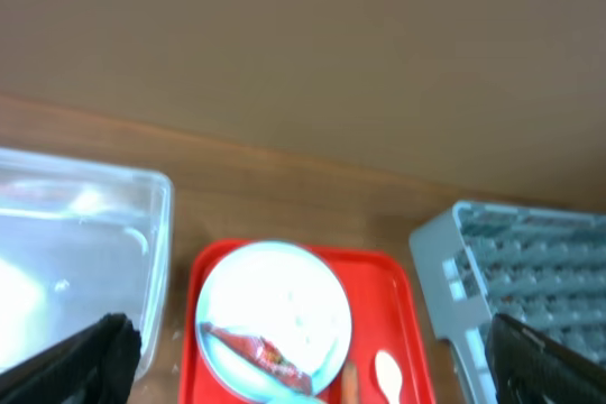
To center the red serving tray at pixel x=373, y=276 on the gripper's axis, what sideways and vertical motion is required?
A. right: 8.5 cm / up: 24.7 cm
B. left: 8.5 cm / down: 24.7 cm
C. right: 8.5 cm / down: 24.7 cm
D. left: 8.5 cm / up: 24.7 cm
C
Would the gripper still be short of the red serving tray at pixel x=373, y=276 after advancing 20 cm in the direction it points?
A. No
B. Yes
B
